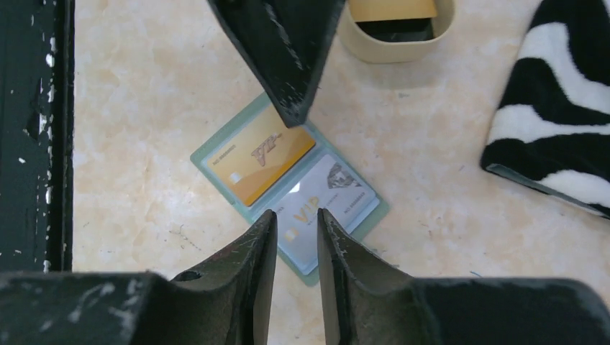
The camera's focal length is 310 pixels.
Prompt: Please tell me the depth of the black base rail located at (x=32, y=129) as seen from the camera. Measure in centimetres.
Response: 27.4 centimetres

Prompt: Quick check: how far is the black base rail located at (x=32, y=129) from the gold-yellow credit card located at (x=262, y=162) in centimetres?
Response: 20.8 centimetres

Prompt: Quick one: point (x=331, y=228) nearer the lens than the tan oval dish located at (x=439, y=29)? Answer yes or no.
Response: yes

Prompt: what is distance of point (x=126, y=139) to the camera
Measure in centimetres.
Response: 28.1 centimetres

